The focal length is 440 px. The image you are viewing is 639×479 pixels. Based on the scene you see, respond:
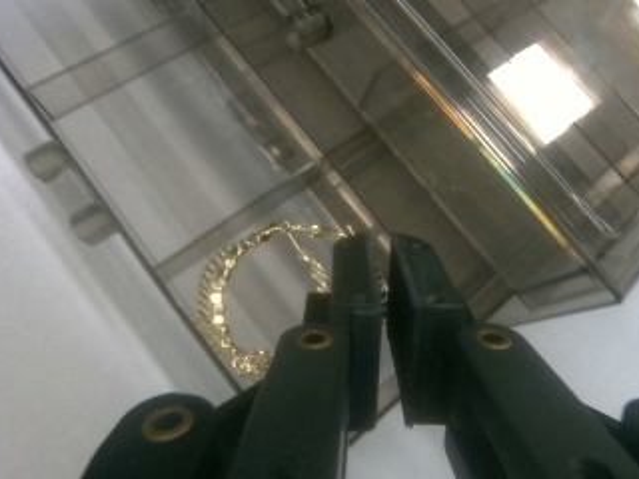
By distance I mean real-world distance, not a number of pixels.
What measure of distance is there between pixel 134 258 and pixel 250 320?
53 millimetres

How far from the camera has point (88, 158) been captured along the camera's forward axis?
0.188 meters

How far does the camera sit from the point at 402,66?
0.111 meters

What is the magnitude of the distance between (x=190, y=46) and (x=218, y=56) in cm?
2.4

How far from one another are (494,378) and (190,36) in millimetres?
204

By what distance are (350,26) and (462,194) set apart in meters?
0.055

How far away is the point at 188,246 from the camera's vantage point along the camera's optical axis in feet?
0.604

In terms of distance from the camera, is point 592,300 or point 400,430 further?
point 400,430

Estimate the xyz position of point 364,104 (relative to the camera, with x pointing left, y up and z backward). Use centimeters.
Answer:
(-1.4, 4.1, -13.1)

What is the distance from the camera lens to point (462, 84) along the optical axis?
103mm

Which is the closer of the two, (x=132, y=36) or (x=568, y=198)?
(x=568, y=198)

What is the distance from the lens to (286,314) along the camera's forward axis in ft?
0.601

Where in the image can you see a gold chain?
(242, 294)

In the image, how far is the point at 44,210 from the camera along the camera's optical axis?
0.177m

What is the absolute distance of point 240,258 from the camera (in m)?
0.185

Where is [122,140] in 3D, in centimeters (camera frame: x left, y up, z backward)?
(8.6, 4.3, -19.3)

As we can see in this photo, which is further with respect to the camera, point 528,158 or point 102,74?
point 102,74

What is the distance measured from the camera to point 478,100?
0.102 m
